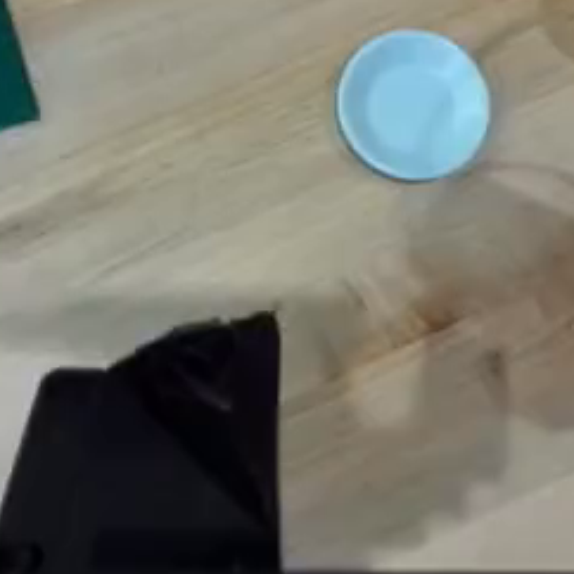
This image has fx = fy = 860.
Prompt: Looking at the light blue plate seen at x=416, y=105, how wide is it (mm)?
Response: 79 millimetres.

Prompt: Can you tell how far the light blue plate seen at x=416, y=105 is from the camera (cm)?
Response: 44.9 centimetres.

